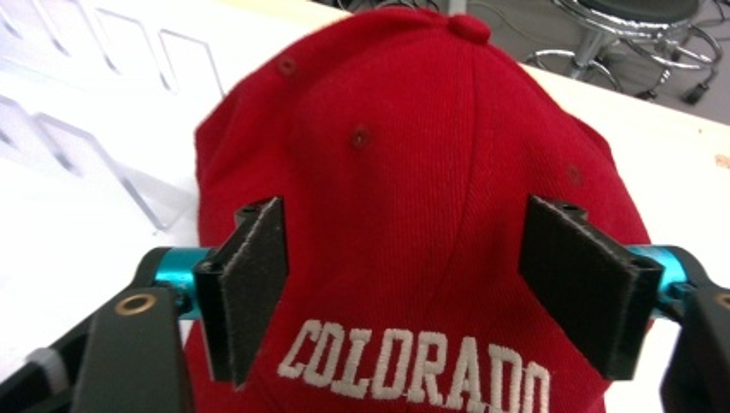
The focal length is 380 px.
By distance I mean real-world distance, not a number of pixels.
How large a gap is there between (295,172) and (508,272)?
75 mm

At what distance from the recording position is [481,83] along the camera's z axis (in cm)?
11.8

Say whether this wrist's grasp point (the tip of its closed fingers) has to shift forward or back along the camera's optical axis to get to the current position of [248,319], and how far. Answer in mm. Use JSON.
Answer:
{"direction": "back", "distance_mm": 38}

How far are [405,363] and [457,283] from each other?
2.6 centimetres

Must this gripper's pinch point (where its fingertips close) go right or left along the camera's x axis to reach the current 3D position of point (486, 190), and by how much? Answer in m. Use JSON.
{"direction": "right", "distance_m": 0.025}

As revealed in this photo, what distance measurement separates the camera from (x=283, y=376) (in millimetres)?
107

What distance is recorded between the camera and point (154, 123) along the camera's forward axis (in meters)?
0.219

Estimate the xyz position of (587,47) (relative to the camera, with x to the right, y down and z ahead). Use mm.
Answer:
(615, -438, 1023)

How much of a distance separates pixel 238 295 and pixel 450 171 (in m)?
0.064

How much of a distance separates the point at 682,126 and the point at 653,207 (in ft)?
0.376

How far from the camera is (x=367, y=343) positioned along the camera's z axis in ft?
0.330

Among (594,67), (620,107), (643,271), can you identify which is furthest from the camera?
(594,67)

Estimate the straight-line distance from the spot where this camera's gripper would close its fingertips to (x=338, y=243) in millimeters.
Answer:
18

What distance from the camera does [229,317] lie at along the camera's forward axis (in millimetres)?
68

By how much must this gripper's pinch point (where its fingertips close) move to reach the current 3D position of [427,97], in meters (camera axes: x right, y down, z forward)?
(0.011, -0.040, 0.003)

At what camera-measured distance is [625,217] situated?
0.103 meters

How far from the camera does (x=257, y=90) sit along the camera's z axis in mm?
140

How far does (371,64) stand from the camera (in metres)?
0.130

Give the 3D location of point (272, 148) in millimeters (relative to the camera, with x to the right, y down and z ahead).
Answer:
(-35, -22, 141)

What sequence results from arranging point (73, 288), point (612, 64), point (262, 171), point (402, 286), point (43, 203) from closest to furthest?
point (402, 286), point (262, 171), point (73, 288), point (43, 203), point (612, 64)

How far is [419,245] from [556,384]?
2.11 inches

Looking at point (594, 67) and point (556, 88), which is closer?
point (556, 88)

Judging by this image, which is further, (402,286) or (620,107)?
(620,107)

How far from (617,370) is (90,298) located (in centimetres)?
19.3

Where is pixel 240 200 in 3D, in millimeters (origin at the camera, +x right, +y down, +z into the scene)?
(-41, -2, 124)

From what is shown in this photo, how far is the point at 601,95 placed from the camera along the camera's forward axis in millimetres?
295

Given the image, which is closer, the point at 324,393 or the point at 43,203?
the point at 324,393
